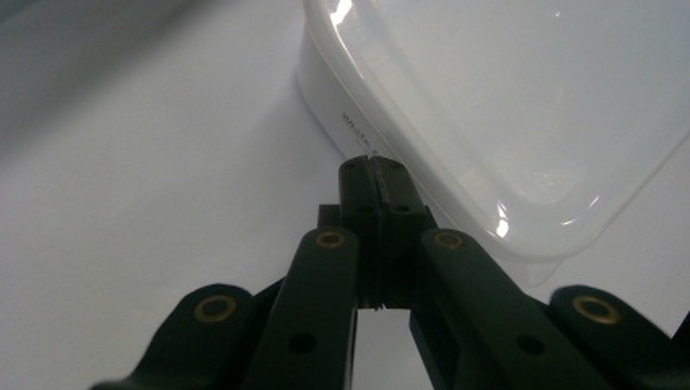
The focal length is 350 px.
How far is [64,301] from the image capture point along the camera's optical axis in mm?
119

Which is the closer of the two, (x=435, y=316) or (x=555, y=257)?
(x=435, y=316)

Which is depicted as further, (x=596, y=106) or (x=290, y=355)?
(x=596, y=106)

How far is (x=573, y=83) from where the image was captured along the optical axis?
182 mm

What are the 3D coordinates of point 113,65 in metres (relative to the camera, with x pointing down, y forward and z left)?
(-0.048, 0.129, 0.085)

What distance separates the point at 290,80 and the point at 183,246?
77 mm

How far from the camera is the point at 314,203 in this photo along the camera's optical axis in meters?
0.143

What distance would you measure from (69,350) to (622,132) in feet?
0.869

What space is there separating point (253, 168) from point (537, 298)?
144 mm

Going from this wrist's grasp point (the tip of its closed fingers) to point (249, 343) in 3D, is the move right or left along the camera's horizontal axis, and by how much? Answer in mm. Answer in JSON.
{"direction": "left", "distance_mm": 20}

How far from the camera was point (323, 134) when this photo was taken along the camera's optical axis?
0.480 ft

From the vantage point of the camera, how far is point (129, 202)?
0.127m

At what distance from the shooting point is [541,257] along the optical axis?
0.167 metres

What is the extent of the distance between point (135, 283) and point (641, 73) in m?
0.266

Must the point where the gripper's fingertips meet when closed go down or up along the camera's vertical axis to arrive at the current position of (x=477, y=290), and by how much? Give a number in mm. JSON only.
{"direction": "down", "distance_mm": 21}

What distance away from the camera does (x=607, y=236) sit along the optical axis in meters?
0.179

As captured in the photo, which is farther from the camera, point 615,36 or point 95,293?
point 615,36

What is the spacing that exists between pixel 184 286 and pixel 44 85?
8.6 cm

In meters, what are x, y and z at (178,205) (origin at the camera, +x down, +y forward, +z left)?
(0.004, 0.131, 0.062)

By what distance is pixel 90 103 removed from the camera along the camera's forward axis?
0.414 feet

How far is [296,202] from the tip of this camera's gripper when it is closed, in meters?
0.042

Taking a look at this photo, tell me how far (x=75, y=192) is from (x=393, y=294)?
0.115 meters

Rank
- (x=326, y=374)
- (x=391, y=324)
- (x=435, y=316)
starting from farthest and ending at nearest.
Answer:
(x=391, y=324) > (x=435, y=316) > (x=326, y=374)

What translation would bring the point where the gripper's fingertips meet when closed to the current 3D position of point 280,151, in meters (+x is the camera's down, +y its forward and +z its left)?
(-0.013, 0.034, 0.030)

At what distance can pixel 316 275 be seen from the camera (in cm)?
6.6

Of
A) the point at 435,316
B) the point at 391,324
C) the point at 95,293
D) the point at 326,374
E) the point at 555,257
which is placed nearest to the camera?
the point at 326,374

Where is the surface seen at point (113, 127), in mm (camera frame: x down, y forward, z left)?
(-25, 127, 84)
